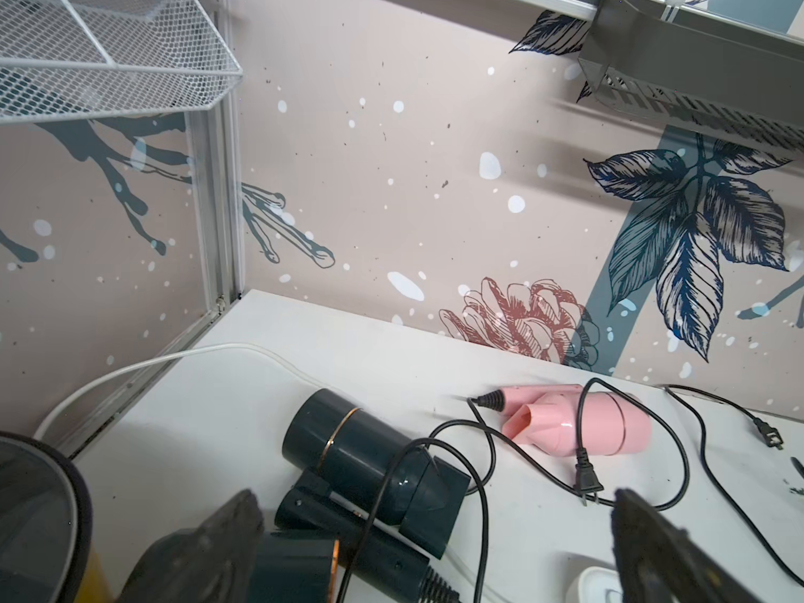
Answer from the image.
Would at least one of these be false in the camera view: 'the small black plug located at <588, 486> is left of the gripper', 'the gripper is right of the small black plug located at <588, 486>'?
yes

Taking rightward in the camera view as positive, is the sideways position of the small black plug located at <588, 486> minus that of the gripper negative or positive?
positive

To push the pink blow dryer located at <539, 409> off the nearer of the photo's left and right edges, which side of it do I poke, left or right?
left

